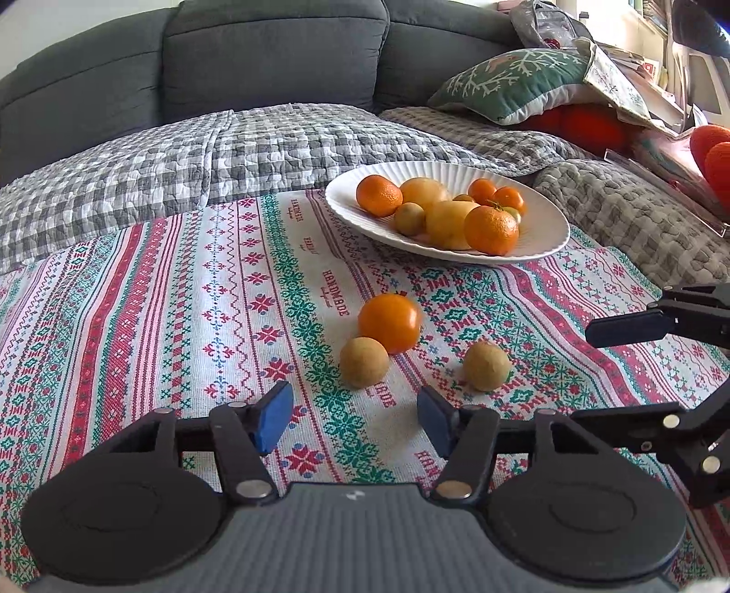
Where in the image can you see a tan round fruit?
(363, 362)

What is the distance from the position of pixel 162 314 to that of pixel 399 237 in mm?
186

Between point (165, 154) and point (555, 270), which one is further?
point (165, 154)

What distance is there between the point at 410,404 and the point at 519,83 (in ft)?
1.878

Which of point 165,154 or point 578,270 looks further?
point 165,154

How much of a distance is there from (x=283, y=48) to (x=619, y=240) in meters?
0.815

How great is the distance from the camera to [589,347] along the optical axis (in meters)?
0.187

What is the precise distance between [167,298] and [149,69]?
83.9cm

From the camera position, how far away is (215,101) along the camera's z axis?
664mm

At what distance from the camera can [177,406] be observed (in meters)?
0.150

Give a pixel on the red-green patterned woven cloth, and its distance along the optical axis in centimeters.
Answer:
(182, 297), 21.7 centimeters

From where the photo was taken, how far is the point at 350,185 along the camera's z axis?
30.2 cm

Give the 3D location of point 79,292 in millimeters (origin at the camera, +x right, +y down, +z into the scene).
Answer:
(-239, -17, 223)

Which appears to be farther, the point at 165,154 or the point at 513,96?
the point at 513,96

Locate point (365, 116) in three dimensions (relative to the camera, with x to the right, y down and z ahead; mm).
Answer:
(23, -412, 630)

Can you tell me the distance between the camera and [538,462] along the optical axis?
0.064 metres

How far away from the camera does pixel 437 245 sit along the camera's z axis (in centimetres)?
25.3

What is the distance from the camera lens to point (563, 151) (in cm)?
42.9

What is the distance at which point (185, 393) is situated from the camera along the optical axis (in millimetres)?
157
